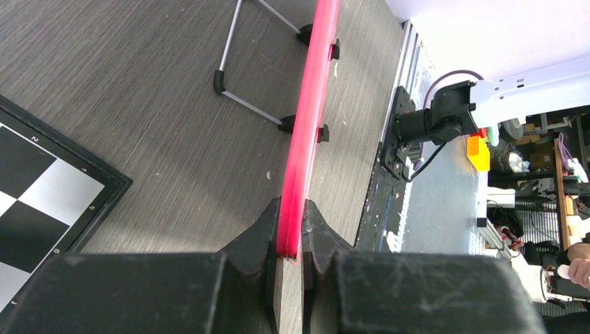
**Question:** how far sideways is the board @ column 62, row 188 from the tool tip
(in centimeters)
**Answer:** Estimate: 16.5 cm to the left.

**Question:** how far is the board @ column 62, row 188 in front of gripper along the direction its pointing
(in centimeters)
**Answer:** Close to 4.5 cm.

